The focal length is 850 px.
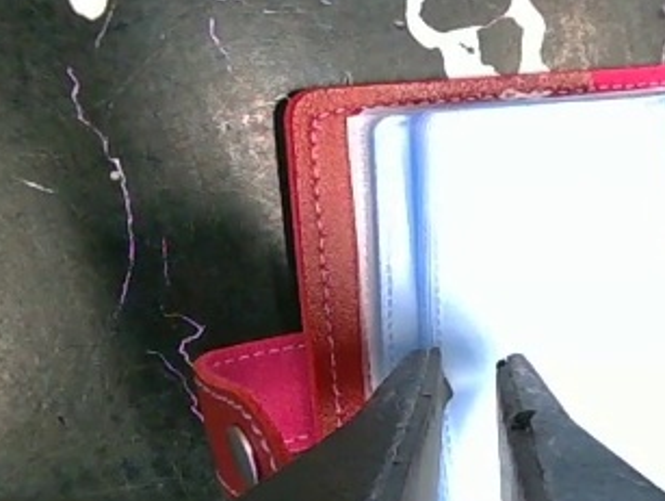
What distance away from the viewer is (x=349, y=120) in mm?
144

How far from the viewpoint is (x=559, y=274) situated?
0.151 meters

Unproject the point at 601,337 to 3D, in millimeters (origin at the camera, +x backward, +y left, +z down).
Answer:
(-155, -51, 17)

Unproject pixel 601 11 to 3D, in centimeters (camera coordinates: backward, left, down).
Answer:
(-15.7, -5.2, -4.6)

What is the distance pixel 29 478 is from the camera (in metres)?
0.146

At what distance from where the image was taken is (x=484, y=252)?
0.148 metres

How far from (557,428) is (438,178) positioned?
5.5 cm

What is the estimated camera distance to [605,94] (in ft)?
0.504

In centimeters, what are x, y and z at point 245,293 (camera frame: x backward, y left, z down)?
(-14.9, 1.4, 0.7)

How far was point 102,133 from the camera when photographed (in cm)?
14.0

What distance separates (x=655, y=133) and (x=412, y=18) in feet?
0.163

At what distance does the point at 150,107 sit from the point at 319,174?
2.9 cm

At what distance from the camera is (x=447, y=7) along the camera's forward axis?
15.0 centimetres

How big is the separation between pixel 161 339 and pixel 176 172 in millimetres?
28

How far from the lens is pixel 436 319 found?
0.148 meters

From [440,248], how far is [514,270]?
0.048ft

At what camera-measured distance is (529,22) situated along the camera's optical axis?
15.4 centimetres

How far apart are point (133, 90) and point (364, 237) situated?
4.4cm
